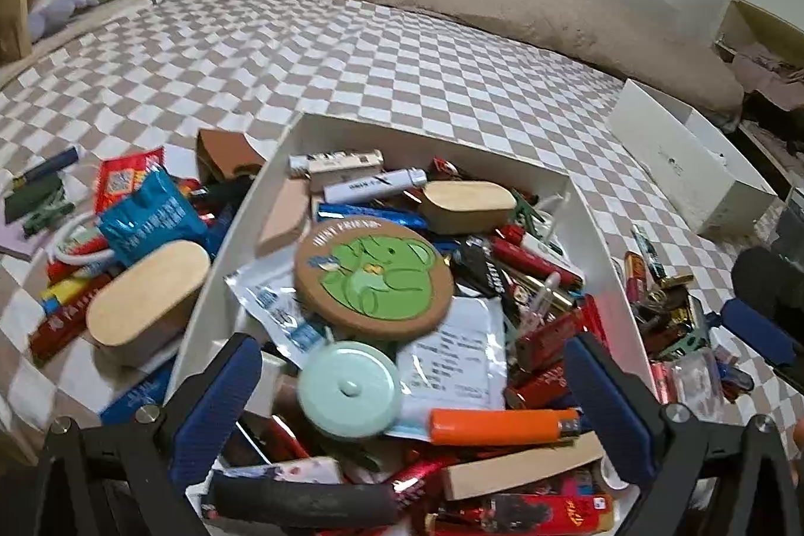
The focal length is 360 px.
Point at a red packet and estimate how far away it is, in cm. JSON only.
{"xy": [122, 176], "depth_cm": 22.0}
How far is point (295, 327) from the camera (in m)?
0.184
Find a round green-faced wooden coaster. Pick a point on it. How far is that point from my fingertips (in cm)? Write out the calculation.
Where the fingertips would meet: at (408, 328), depth: about 13.1 cm
Round green-faced wooden coaster: at (371, 276), depth: about 20.5 cm
Ahead = object depth - fingertip depth = 20.5 - 13.1 = 7.4 cm
Right of the fingertips: about -2.1 cm
Down from the fingertips: about -1.0 cm
Total distance = sqrt(ahead^2 + right^2 + down^2) = sqrt(7.4^2 + (-2.1)^2 + (-1.0)^2) = 7.8 cm
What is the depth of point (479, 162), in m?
0.326
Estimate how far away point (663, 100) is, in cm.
59.8
